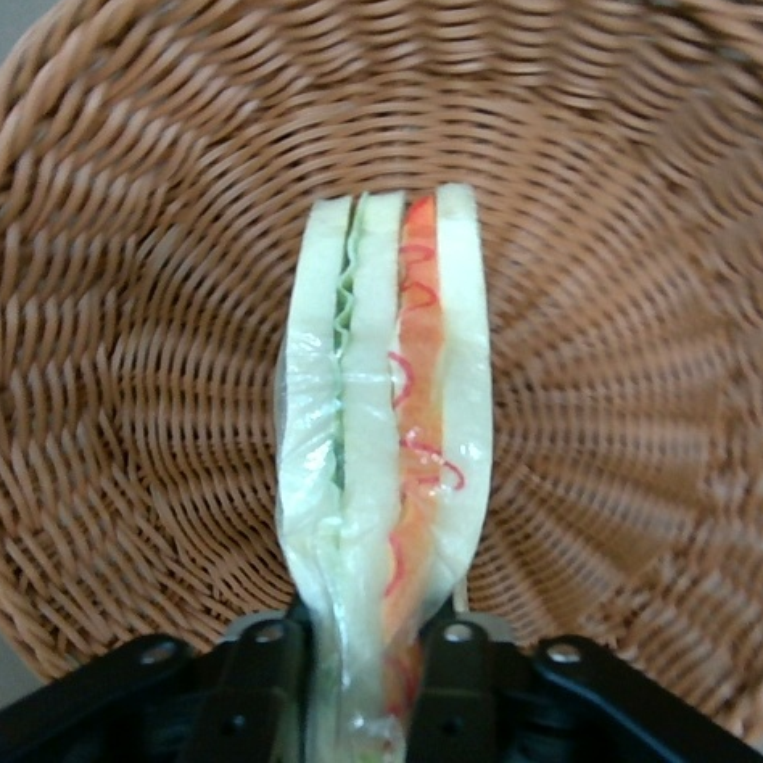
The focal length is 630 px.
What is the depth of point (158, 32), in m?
0.160
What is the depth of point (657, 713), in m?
0.094
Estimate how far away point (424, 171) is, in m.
0.199
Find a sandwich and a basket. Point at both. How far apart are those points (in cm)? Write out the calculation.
Sandwich: pixel (385, 457), depth ≈ 13.8 cm
Basket: pixel (684, 313), depth ≈ 20.8 cm
Gap in the image plane ≈ 10.3 cm
Depth gap = 20.8 - 13.8 = 7.0 cm
Straight-line distance = √(gap in the image plane² + depth gap²) = √(10.3² + 7.0²) = 12.5 cm
